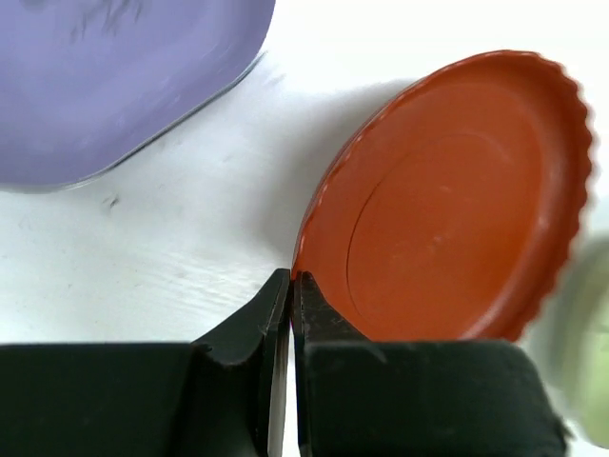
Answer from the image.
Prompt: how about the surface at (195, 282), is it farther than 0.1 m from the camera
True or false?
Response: True.

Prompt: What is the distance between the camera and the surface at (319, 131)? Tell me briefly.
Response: About 0.181 m from the camera.

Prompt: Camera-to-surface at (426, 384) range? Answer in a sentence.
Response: The surface at (426, 384) sits about 0.031 m away.

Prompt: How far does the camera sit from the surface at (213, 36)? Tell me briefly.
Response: 0.160 m.

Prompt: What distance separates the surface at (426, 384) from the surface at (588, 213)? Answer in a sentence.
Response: I get 0.261 m.

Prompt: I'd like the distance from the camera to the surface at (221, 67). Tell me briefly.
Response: Approximately 0.164 m.

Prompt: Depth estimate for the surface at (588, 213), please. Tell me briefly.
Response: About 0.230 m from the camera.

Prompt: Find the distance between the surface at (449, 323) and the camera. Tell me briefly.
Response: Estimated at 0.201 m.

